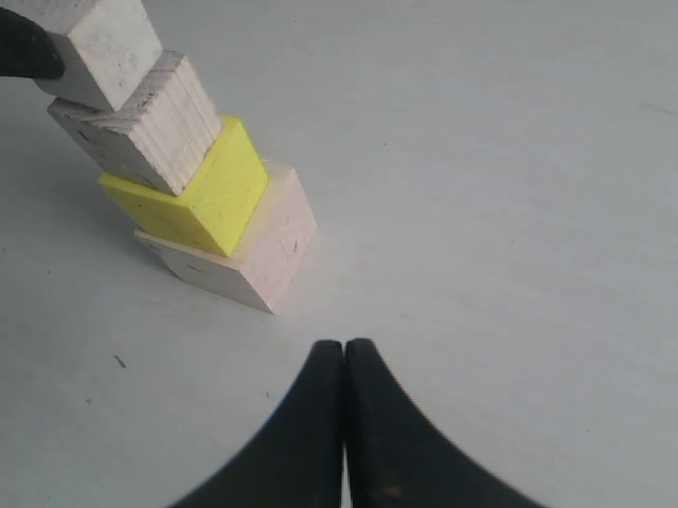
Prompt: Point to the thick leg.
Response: Thick leg not visible.

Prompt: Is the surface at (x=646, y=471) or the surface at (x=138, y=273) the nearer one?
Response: The surface at (x=646, y=471).

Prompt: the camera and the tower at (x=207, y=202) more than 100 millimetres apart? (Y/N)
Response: Y.

